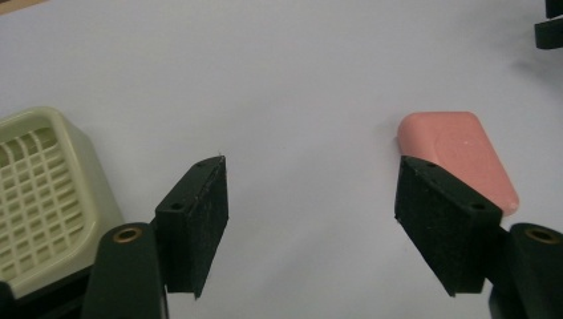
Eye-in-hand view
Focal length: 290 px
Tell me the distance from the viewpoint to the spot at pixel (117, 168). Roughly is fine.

8 inches

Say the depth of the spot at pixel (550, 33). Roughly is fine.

10 inches

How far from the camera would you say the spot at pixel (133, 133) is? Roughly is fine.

9 inches

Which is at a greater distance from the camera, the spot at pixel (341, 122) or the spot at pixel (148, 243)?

The spot at pixel (341, 122)

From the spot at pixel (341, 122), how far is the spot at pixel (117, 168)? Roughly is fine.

7 inches

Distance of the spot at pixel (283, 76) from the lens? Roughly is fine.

10 inches

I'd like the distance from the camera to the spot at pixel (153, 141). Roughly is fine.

9 inches

